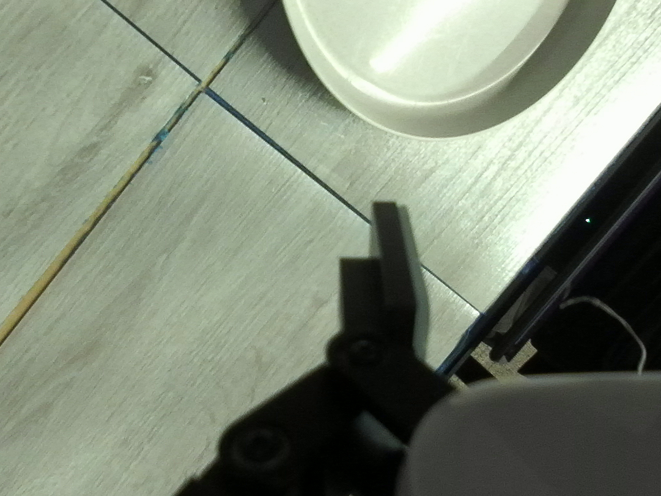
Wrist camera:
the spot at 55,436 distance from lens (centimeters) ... 41.1
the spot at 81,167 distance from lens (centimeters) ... 34.5
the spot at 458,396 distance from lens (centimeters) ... 8.2
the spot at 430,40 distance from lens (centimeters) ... 40.3
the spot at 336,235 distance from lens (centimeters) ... 44.2
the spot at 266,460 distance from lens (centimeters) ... 9.4
